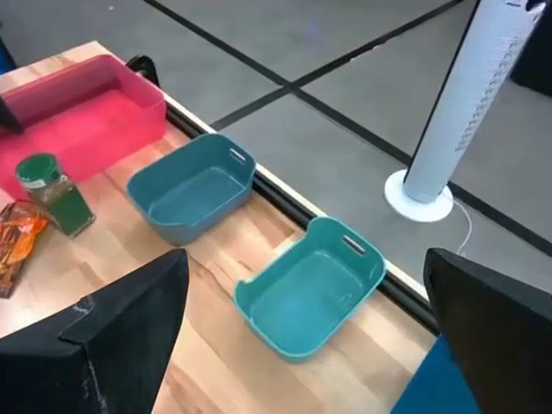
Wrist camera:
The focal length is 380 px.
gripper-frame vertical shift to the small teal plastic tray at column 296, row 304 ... 202 mm down
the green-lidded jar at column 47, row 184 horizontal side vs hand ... left
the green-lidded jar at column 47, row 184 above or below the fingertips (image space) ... above
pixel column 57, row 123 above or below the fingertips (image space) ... above
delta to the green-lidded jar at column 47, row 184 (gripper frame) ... 270 mm left / 68 mm down / 300 mm forward
